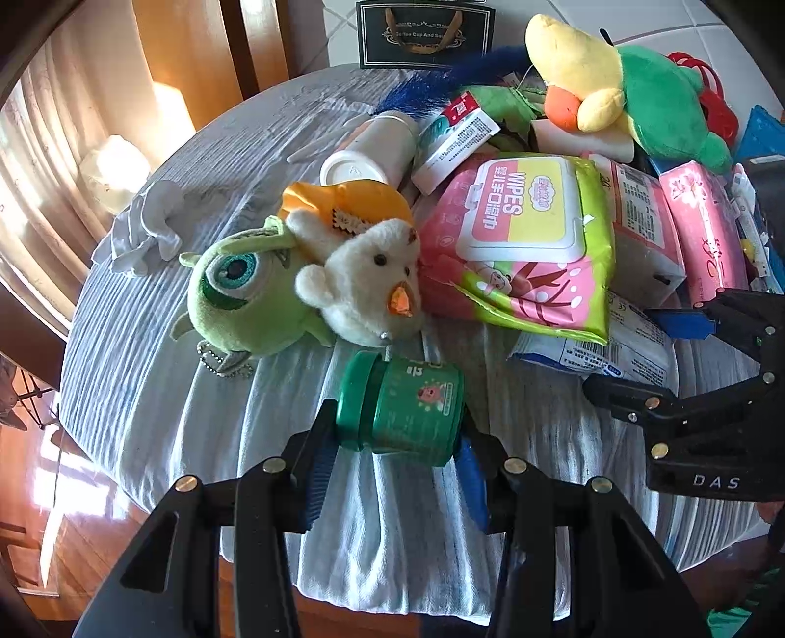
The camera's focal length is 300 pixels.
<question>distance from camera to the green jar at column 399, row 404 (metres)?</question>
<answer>0.102</answer>
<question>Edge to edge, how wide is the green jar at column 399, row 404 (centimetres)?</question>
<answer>4.3</answer>
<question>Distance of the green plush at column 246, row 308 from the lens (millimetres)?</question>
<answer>120</answer>
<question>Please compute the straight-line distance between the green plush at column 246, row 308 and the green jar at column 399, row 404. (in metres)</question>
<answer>0.076</answer>
